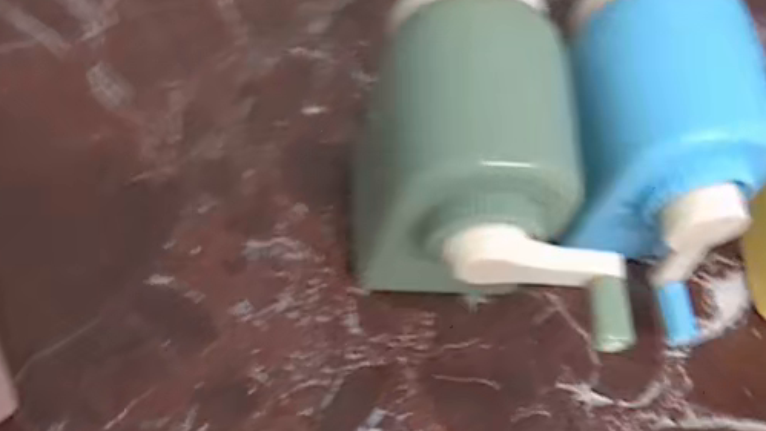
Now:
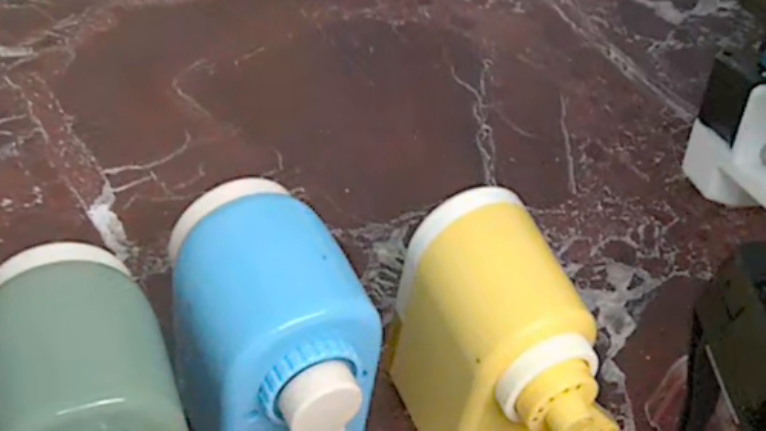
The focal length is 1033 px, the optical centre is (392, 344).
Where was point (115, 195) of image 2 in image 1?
out of view
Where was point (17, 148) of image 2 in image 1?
out of view
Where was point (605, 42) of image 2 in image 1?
out of view
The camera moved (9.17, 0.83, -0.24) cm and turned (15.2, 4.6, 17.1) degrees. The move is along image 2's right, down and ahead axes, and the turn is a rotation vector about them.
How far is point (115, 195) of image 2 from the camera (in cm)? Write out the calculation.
Same point in image 1: out of view, so can't triangulate
Depth by eye ≈ 45.0 cm
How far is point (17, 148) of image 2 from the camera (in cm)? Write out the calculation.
Same point in image 1: out of view, so can't triangulate
Depth by eye ≈ 45.8 cm
